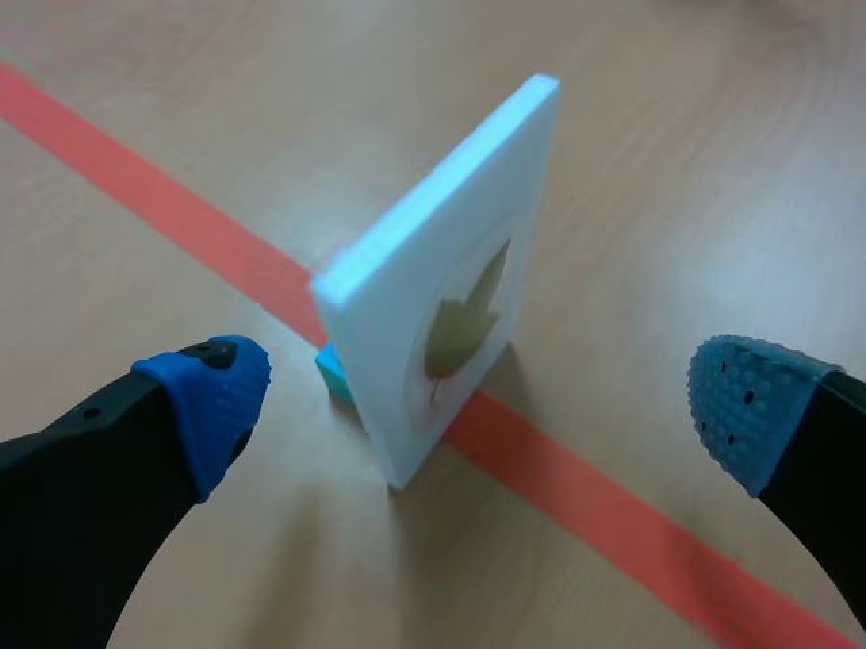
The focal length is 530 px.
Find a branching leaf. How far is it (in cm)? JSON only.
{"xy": [462, 327], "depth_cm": 11.7}
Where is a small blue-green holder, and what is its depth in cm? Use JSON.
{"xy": [322, 361], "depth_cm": 14.1}
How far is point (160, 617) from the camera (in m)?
0.129
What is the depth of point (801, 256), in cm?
18.5
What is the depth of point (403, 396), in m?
0.108
